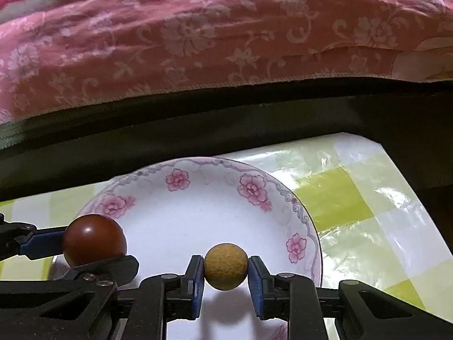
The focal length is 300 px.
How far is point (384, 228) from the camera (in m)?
0.197
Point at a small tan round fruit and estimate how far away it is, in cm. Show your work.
Pixel: (226, 266)
Endpoints: (226, 243), (226, 291)
Size in the image = 291 - 243 = 48 px
Physical size ≈ 2.3 cm
Distance = focal length × physical size / size in the image = 300 × 2.3 / 48 = 14.4 cm
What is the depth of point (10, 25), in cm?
21.0
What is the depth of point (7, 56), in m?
0.212
